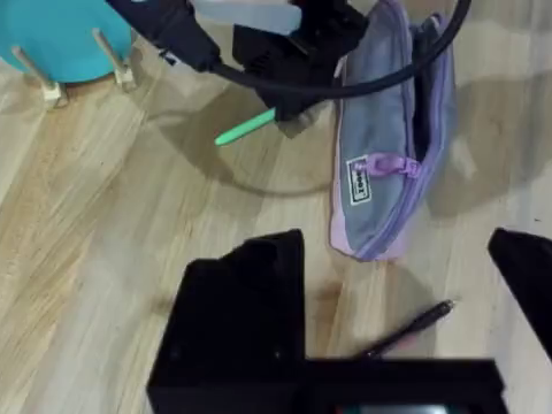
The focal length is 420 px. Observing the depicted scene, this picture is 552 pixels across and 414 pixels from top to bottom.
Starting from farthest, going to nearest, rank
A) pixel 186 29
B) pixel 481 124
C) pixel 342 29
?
1. pixel 481 124
2. pixel 342 29
3. pixel 186 29

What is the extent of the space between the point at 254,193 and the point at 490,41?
1.005 feet

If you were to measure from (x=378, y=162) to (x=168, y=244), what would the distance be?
20.0cm

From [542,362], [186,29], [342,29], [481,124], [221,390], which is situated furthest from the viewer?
[481,124]

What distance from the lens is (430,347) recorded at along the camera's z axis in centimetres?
35.8

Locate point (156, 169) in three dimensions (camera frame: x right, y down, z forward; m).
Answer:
(-0.112, -0.035, 0.404)

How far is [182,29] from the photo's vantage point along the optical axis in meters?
0.247

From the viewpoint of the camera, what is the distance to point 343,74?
1.334 ft

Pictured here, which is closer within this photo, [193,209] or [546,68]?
[193,209]

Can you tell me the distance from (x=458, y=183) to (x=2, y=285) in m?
0.424

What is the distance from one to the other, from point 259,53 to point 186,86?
0.439ft

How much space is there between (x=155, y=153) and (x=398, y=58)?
9.33 inches

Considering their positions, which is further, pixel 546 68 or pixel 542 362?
pixel 546 68

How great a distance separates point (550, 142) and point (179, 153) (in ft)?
1.219

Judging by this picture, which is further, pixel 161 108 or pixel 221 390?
pixel 161 108

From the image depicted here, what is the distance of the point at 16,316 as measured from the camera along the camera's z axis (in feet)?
1.209

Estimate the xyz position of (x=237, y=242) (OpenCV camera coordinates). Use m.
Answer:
(-0.035, 0.032, 0.384)

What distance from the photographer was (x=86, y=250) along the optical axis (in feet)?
1.258

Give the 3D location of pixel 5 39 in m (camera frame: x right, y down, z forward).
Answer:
(-0.223, -0.138, 0.362)

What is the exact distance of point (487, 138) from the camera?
0.412 meters

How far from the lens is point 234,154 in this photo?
40.7cm

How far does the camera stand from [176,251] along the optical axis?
1.254 feet

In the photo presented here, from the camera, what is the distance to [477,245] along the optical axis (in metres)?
0.382
